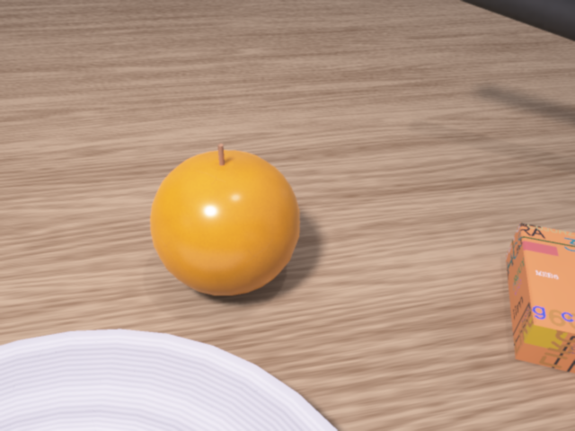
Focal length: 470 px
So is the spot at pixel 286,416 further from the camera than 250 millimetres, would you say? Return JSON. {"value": false}
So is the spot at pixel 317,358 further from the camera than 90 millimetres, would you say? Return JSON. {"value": true}
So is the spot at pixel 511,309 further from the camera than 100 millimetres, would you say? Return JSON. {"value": true}
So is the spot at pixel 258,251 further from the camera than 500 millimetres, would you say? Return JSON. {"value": false}
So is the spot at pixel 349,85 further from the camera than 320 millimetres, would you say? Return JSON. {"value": true}
